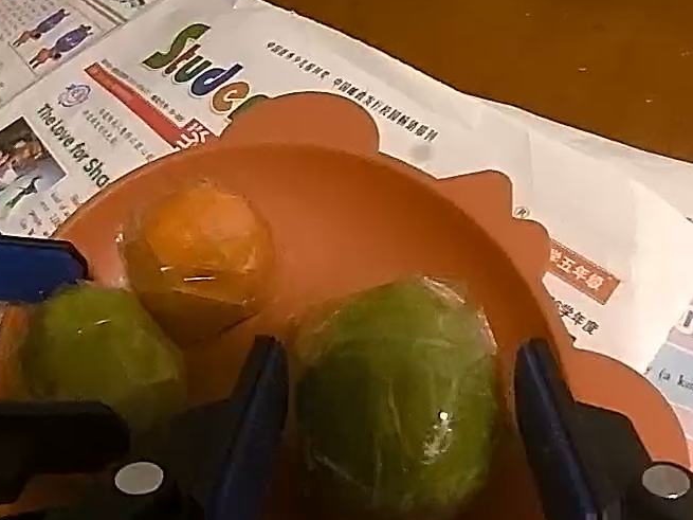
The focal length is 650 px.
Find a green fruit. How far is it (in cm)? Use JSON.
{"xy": [398, 402], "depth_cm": 10.9}
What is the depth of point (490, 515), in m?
0.121
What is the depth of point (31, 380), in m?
0.126
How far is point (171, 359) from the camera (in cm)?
13.9
